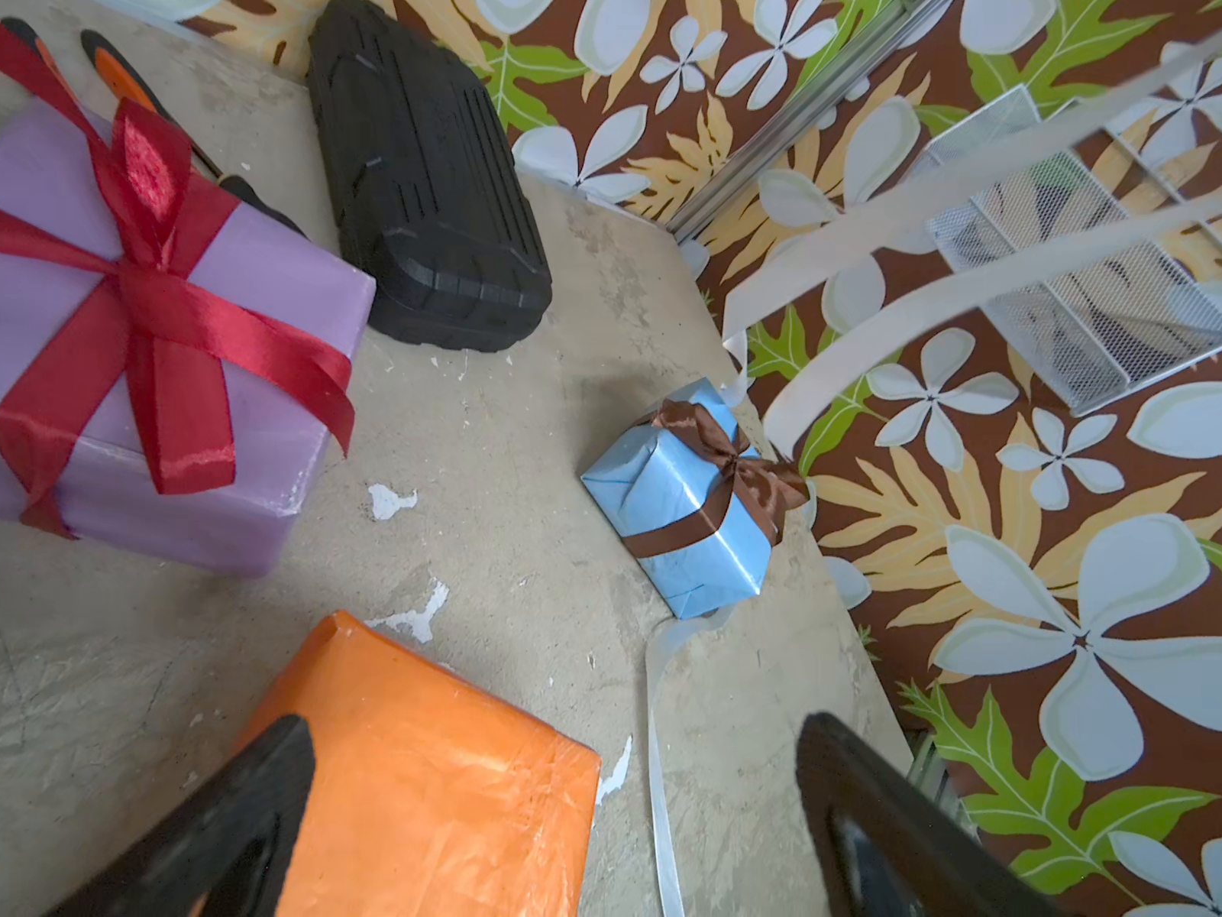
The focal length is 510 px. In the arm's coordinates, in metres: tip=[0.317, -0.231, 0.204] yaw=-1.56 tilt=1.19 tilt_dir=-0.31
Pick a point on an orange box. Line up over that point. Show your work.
Orange box: pixel (447, 823)
Going straight down, the gripper lands at: (350, 787)
Offset right in the image ~ 0.036 m
Offset up in the image ~ -0.009 m
Image right, in the arm's axes = (cos(yaw), sin(yaw)) = (cos(-1.56), sin(-1.56)) = (0.011, -1.000)
Image up, in the arm's axes = (-sin(yaw), cos(yaw)) = (1.000, 0.011)
Move = offset right * image right + offset up * image up = 0.036 * (0.011, -1.000) + (-0.009) * (1.000, 0.011) = (-0.009, -0.036) m
Goal = tip + move = (0.317, -0.231) + (-0.009, -0.036) = (0.308, -0.267) m
Distance to move = sqrt((-0.009)**2 + (-0.036)**2) = 0.037 m
Lined up to begin with (within 0.02 m)? 0.037 >= 0.02, so no
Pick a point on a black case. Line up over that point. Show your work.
Black case: pixel (437, 224)
Going straight down, the gripper lands at: (350, 787)
Offset right in the image ~ -0.011 m, after correcting for the viewing angle (in raw pixels, the point is right of the landing spot)
Offset up in the image ~ 0.289 m
Image right, in the arm's axes = (cos(yaw), sin(yaw)) = (cos(-1.56), sin(-1.56)) = (0.011, -1.000)
Image up, in the arm's axes = (-sin(yaw), cos(yaw)) = (1.000, 0.011)
Move = offset right * image right + offset up * image up = -0.011 * (0.011, -1.000) + 0.289 * (1.000, 0.011) = (0.289, 0.014) m
Goal = tip + move = (0.317, -0.231) + (0.289, 0.014) = (0.606, -0.217) m
Distance to move = sqrt(0.289**2 + 0.014**2) = 0.289 m
Lined up to begin with (within 0.02 m)? 0.289 >= 0.02, so no
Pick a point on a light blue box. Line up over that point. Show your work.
Light blue box: pixel (651, 482)
Going straight down, the gripper lands at: (350, 787)
Offset right in the image ~ 0.176 m
Offset up in the image ~ 0.181 m
Image right, in the arm's axes = (cos(yaw), sin(yaw)) = (cos(-1.56), sin(-1.56)) = (0.011, -1.000)
Image up, in the arm's axes = (-sin(yaw), cos(yaw)) = (1.000, 0.011)
Move = offset right * image right + offset up * image up = 0.176 * (0.011, -1.000) + 0.181 * (1.000, 0.011) = (0.183, -0.174) m
Goal = tip + move = (0.317, -0.231) + (0.183, -0.174) = (0.500, -0.405) m
Distance to move = sqrt(0.183**2 + (-0.174)**2) = 0.253 m
Lined up to begin with (within 0.02 m)? 0.253 >= 0.02, so no
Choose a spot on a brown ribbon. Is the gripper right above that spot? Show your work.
Brown ribbon: pixel (767, 485)
Going straight down, the gripper lands at: (350, 787)
Offset right in the image ~ 0.279 m
Offset up in the image ~ 0.202 m
Image right, in the arm's axes = (cos(yaw), sin(yaw)) = (cos(-1.56), sin(-1.56)) = (0.011, -1.000)
Image up, in the arm's axes = (-sin(yaw), cos(yaw)) = (1.000, 0.011)
Move = offset right * image right + offset up * image up = 0.279 * (0.011, -1.000) + 0.202 * (1.000, 0.011) = (0.205, -0.277) m
Goal = tip + move = (0.317, -0.231) + (0.205, -0.277) = (0.522, -0.508) m
Distance to move = sqrt(0.205**2 + (-0.277)**2) = 0.345 m
Lined up (within 0.02 m)? 0.345 >= 0.02, so no
